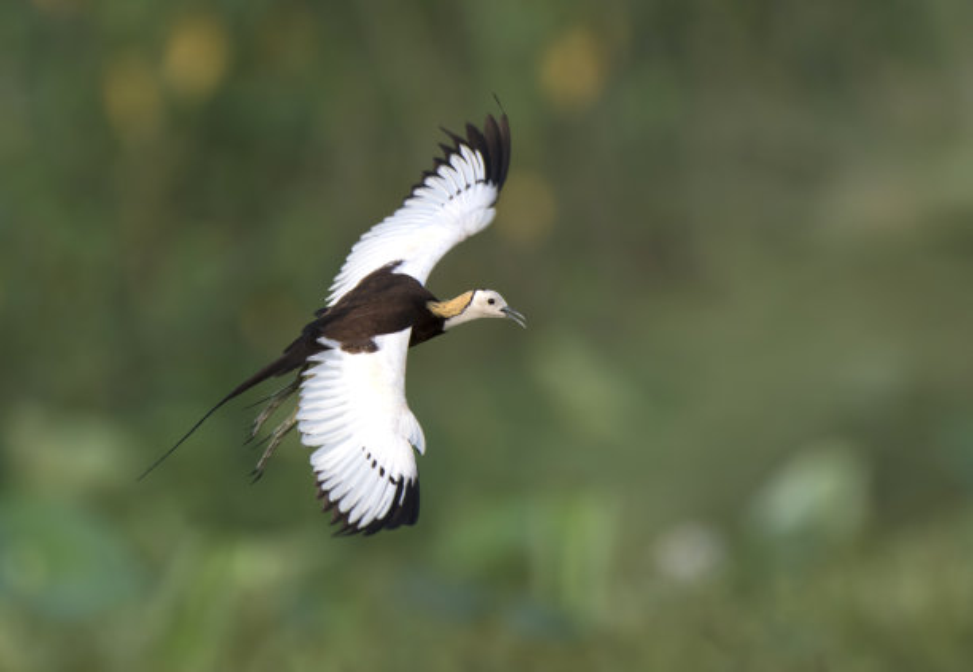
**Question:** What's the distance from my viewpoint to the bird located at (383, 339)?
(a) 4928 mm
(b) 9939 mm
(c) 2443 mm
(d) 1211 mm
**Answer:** c

